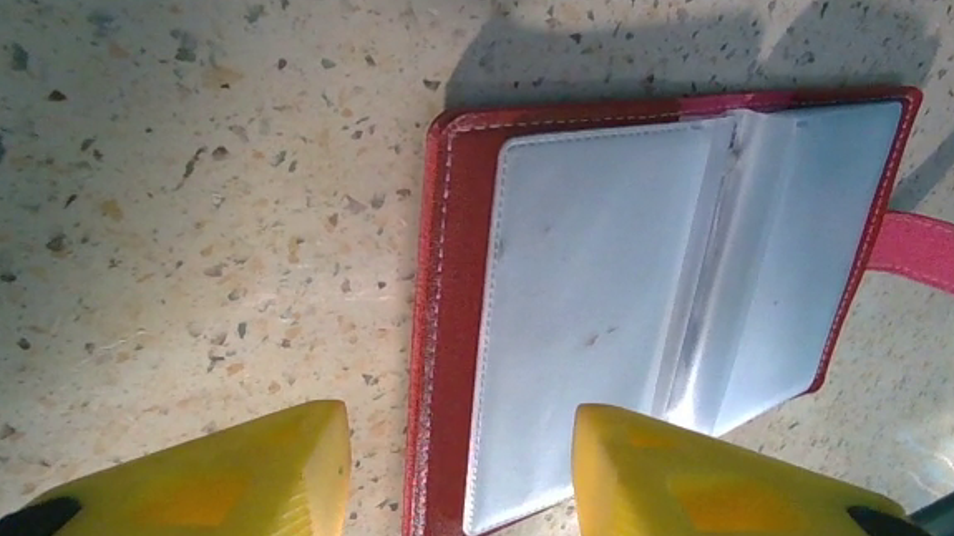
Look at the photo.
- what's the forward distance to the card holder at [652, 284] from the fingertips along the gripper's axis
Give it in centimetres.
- 5.5 cm
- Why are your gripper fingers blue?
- They aren't blue; my gripper fingers are yellow.
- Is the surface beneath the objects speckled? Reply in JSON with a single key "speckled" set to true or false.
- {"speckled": true}
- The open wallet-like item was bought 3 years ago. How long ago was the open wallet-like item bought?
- 3 years ago
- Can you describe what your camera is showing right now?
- An open red wallet-like holder with clear plastic sleeves and a pinkish strap lies on a speckled beige surface, with my two yellow gripper fingers in front.
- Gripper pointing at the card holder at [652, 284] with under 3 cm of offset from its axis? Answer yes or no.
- no
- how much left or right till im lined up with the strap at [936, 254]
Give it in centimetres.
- 15.2 cm right
